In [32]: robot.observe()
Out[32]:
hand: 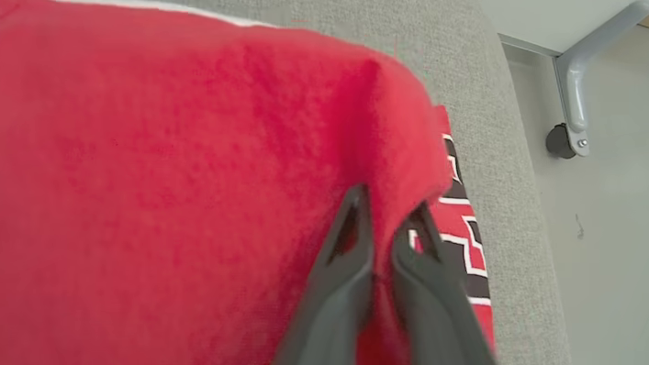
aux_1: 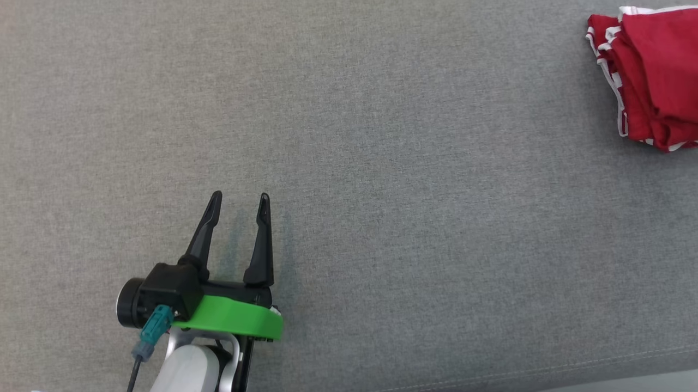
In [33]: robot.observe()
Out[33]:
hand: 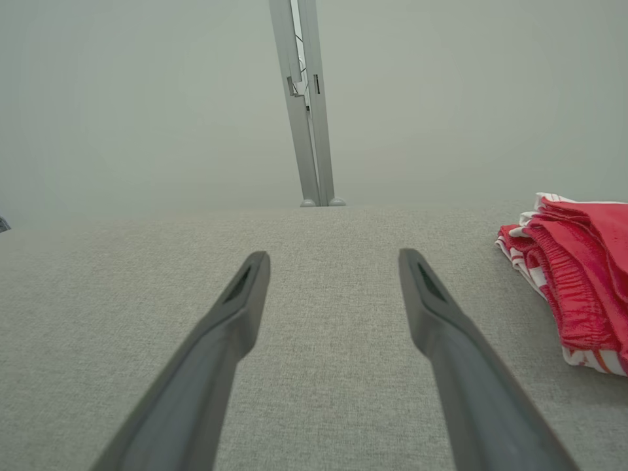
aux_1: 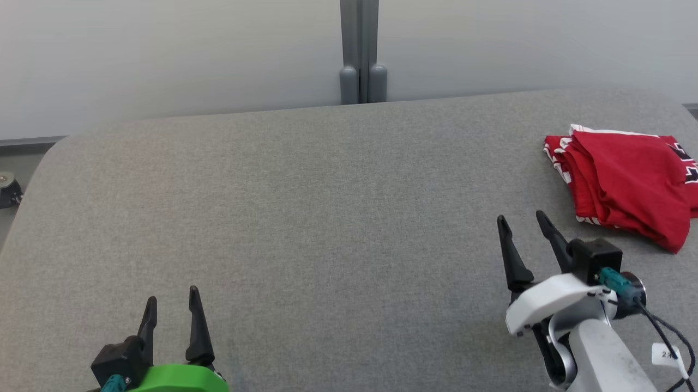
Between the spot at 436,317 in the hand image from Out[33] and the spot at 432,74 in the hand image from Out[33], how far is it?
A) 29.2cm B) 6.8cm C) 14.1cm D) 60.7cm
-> D
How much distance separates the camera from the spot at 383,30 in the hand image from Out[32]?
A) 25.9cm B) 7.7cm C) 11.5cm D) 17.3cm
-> A
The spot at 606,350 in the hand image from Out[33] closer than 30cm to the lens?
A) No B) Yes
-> B
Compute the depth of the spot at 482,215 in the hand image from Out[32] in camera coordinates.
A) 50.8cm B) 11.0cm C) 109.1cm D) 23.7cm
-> D
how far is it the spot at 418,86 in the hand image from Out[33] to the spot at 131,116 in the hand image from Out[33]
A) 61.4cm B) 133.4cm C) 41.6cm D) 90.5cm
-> A
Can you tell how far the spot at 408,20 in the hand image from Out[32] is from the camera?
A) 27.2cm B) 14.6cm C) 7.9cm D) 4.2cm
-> A
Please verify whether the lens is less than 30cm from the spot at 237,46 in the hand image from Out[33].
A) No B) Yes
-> A
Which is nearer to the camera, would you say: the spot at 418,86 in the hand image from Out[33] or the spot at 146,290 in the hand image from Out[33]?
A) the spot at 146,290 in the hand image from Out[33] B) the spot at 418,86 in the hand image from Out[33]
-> A
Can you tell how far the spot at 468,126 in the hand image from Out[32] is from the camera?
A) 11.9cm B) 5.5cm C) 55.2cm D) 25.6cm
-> D
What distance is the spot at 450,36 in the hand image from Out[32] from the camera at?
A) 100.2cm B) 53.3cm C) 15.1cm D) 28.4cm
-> D
